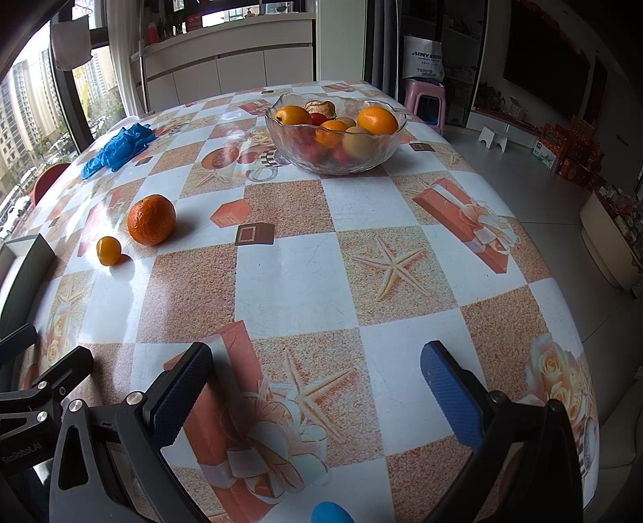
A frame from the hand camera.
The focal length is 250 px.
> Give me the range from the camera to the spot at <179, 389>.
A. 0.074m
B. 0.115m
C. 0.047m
A. 0.074m
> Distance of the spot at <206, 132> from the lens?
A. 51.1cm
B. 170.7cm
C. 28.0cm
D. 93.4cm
C. 28.0cm
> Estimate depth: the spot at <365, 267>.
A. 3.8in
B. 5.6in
B. 5.6in
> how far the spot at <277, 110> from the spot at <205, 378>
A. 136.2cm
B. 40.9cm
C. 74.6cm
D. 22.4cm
D. 22.4cm
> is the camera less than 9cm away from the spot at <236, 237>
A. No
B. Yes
A. No
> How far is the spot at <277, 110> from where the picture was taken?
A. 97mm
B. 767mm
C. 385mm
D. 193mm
D. 193mm
